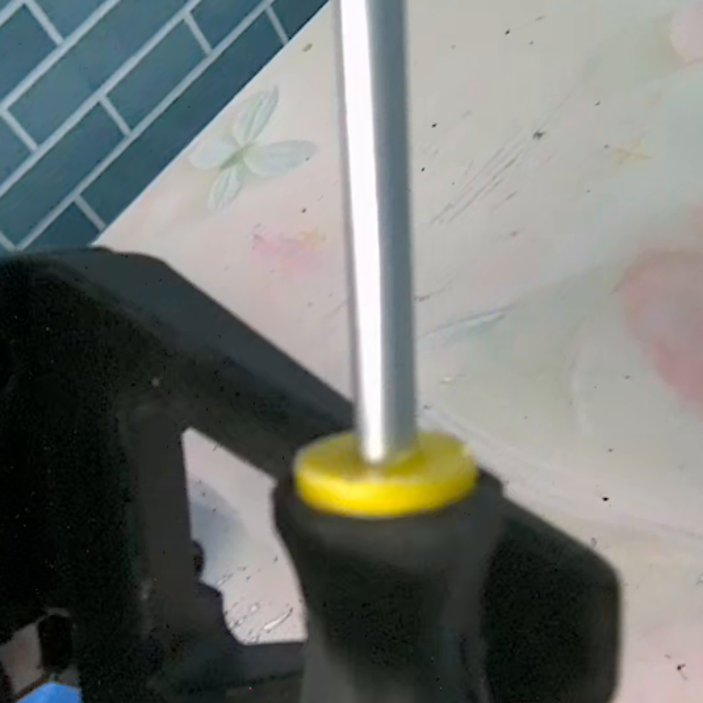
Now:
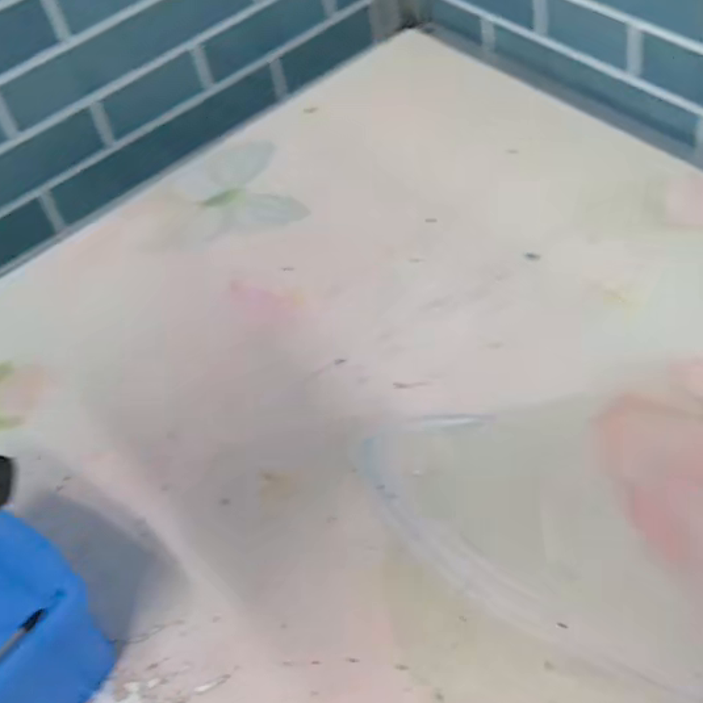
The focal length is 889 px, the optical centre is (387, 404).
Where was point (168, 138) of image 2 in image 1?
[183, 113]
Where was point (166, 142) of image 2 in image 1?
[182, 117]
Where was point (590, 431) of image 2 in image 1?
[616, 297]
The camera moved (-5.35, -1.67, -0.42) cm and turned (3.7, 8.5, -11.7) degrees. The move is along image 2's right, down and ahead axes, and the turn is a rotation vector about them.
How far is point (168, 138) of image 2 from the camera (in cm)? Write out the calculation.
In image 1: (183, 113)
Lens distortion: small, but non-square pixels can throw off triangulation
Depth ≈ 73.3 cm
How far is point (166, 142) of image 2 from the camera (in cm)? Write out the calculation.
In image 1: (182, 117)
Lens distortion: small, but non-square pixels can throw off triangulation
Depth ≈ 73.3 cm
